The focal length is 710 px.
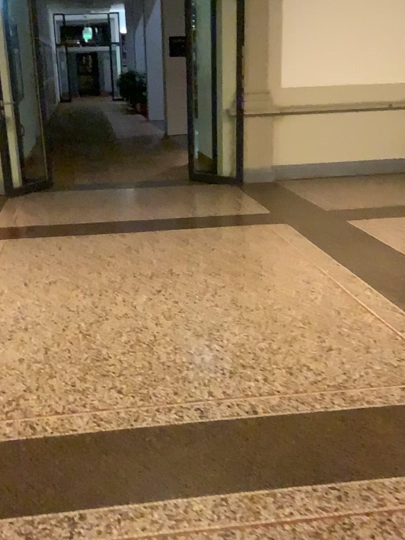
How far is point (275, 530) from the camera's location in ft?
7.28

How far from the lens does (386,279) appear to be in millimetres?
4770

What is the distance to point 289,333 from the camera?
3879 millimetres

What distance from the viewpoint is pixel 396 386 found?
3.22 meters

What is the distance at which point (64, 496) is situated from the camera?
7.90 feet

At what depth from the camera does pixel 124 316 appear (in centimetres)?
418

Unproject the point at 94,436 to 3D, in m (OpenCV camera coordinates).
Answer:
(-0.43, 0.67, 2.84)

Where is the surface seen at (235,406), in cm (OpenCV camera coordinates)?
(14, 59, 306)

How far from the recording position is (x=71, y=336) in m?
3.89

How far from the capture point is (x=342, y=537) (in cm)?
219

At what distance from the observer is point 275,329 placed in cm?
393

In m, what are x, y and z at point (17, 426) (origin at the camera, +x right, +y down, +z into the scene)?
(-0.77, 0.65, 2.92)

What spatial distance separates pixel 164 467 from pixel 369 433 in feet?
2.73
